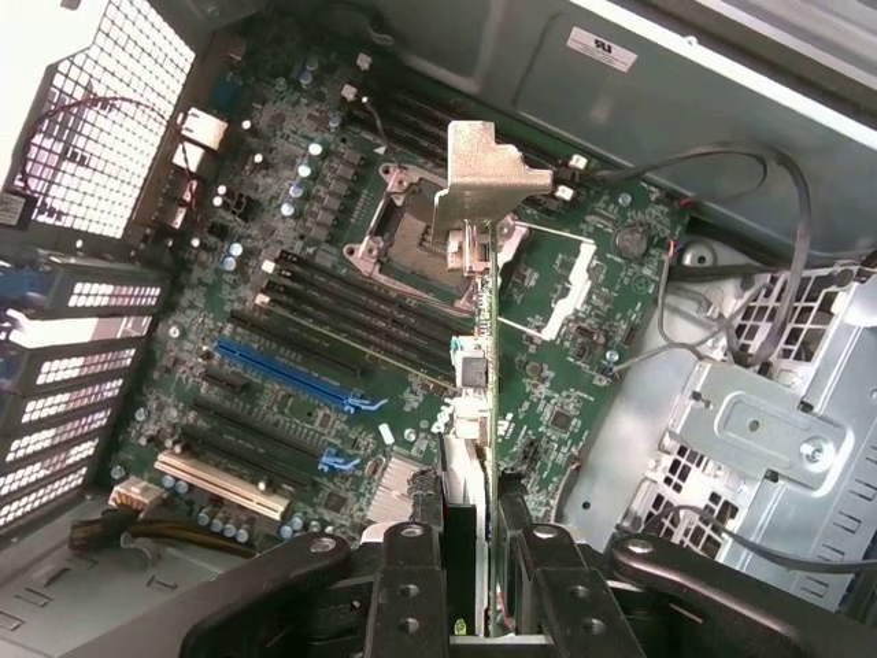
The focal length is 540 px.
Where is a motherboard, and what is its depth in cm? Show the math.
Position in the image: (291, 407)
Edge pixels: (178, 237), (593, 429)
Size in the image = sqrt((593 - 178)^2 + (429 - 237)^2) = 457 px
Real size: about 29.3 cm
Depth = focal length * real size / size in the image = 540 * 29.3 / 457 = 34.6 cm
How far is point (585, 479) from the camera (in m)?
0.372
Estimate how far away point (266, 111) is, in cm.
33.7
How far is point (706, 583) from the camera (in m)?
0.093
